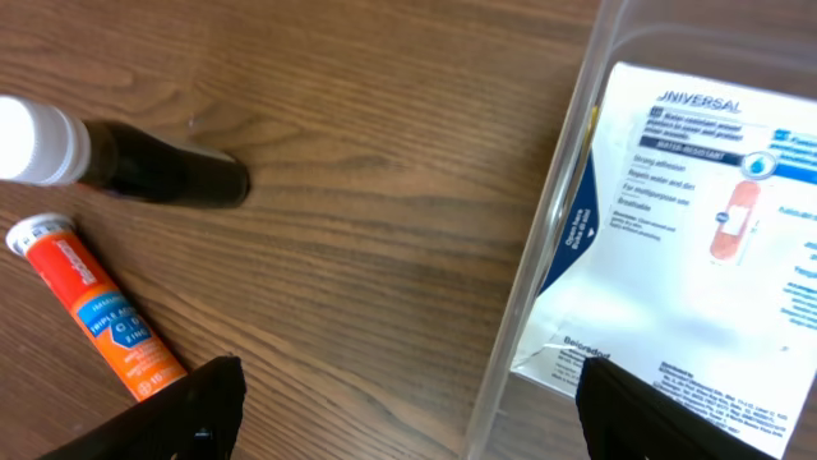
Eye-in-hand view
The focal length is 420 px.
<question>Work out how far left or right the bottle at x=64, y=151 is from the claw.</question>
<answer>Looks like 12.7 cm to the left.</answer>
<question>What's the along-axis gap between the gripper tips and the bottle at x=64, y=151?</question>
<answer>The bottle at x=64, y=151 is 7.7 cm ahead.</answer>
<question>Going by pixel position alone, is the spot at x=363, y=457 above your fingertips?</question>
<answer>No.</answer>
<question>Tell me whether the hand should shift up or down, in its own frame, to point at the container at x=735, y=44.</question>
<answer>To aim directly at the container at x=735, y=44, the end effector must shift, in its own frame, up.</answer>
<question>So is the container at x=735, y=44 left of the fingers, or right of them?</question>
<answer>Right for the container at x=735, y=44.</answer>
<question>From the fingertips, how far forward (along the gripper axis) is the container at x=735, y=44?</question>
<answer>13.5 cm more.</answer>
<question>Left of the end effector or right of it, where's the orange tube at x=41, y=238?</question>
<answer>Left!</answer>
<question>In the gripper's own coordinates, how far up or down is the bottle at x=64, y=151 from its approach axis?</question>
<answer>For the arm to point straight at the bottle at x=64, y=151, its up/down shift in the gripper's own frame is 3.4 cm up.</answer>
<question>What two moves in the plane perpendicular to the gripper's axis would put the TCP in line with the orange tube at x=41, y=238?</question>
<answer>It's 22.3 cm to the left and 3.9 cm down in the gripper's frame.</answer>
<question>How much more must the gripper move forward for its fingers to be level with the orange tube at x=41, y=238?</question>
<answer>Still 15.2 cm.</answer>
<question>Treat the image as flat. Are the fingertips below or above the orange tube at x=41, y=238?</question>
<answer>The fingertips appear below the orange tube at x=41, y=238 in the image.</answer>
